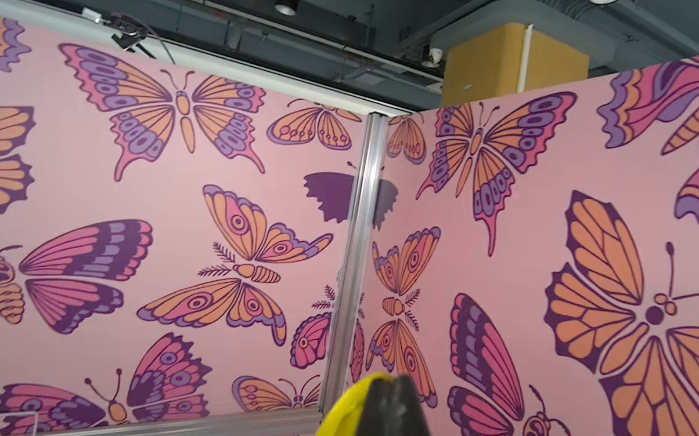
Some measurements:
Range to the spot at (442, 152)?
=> The spot at (442, 152) sits about 0.562 meters away.
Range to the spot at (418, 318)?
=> The spot at (418, 318) sits about 0.568 meters away.
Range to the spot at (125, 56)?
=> The spot at (125, 56) sits about 0.618 meters away.
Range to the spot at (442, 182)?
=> The spot at (442, 182) sits about 0.550 meters away.
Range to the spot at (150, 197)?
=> The spot at (150, 197) sits about 0.651 meters away.
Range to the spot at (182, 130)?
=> The spot at (182, 130) sits about 0.654 meters away.
